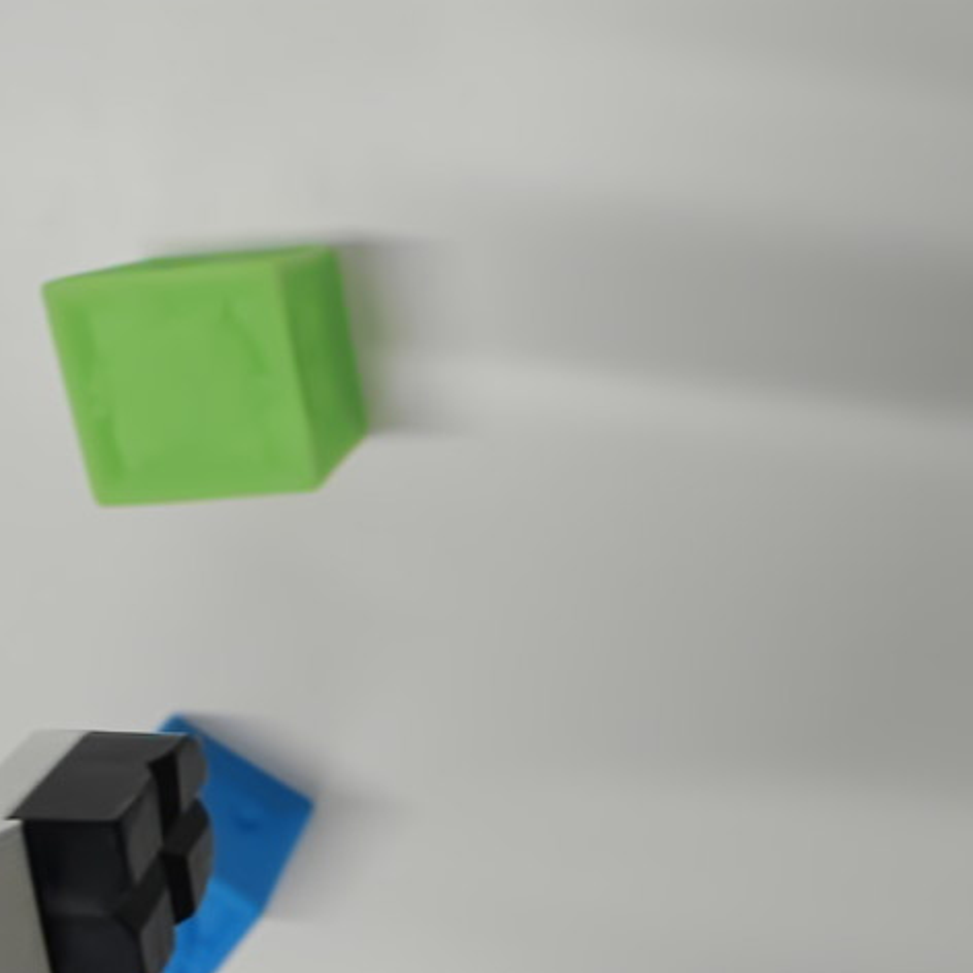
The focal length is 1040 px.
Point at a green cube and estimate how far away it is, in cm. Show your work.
Pixel: (211, 380)
Edge pixels: (70, 403), (354, 352)
Apparent span = √((354 - 70)² + (403 - 352)²) = 289 px
Physical span ≈ 7.2 cm
Distance from the camera = focal length · physical span / apparent span = 1040 · 7.2 / 289 = 25.9 cm
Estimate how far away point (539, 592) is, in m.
0.317
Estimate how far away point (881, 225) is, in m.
0.287
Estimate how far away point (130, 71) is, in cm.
27.4
